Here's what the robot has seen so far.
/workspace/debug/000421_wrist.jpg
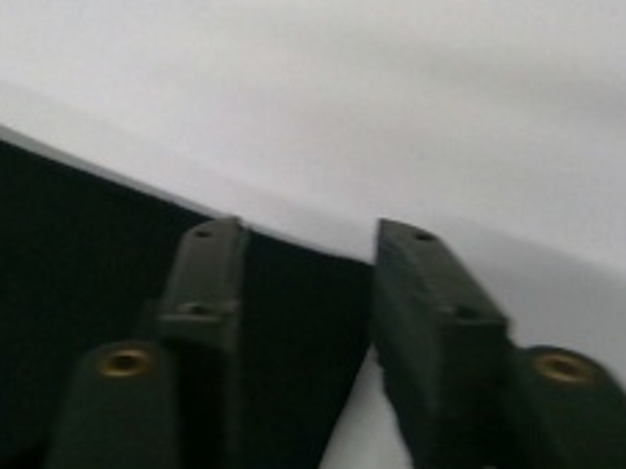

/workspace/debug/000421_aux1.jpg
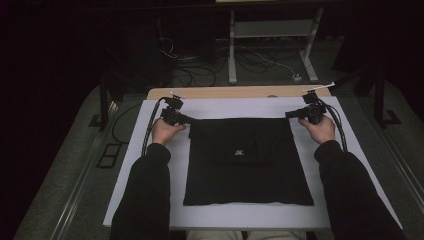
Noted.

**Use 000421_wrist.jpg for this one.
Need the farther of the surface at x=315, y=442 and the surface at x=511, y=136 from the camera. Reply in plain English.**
My answer is the surface at x=511, y=136.

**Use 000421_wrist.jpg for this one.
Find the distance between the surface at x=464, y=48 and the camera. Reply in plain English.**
About 16.9cm.

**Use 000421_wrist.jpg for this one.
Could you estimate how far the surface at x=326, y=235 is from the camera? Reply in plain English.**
Maybe 15.5cm.

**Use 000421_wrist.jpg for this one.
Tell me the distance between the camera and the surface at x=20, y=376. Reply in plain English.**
It's 15.2cm away.

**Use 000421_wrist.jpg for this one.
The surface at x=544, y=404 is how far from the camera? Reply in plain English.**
Roughly 6.8cm.

